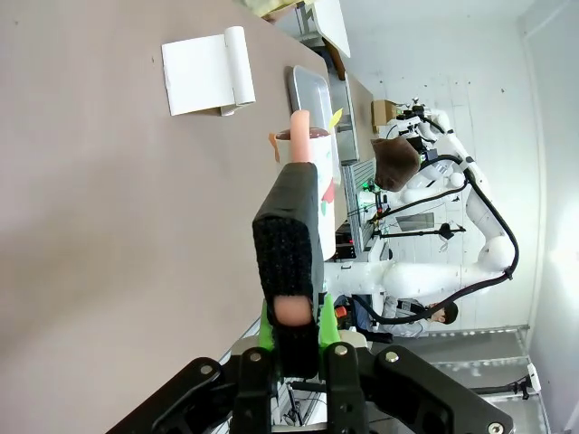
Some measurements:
Distance of point (483, 32) from the lens?
=> About 3.11 m
Give me the depth of point (278, 262).
=> About 0.10 m
Which one is closer to the lens, point (395, 41) or point (358, 360), in this image?
=> Point (358, 360)
Depth to point (517, 216), please.
=> About 3.40 m
